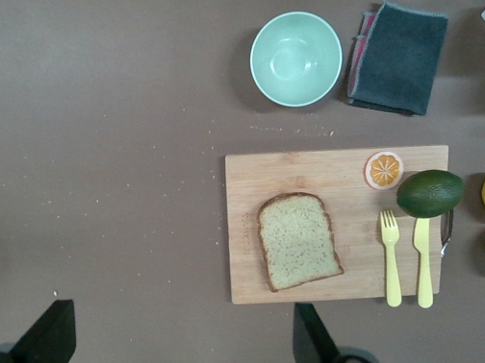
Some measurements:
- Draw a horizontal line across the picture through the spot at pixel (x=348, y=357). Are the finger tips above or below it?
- Above.
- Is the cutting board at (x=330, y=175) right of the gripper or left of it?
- Right.
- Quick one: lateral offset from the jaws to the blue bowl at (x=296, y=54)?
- Right by 133 mm.
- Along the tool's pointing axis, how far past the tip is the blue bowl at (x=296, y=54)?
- 379 mm.
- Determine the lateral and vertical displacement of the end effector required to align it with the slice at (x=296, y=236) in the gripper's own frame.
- Right by 140 mm and down by 75 mm.
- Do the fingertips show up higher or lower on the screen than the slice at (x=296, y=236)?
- Lower.
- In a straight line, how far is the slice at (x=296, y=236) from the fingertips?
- 413 mm.
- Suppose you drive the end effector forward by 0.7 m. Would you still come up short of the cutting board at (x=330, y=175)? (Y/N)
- N.
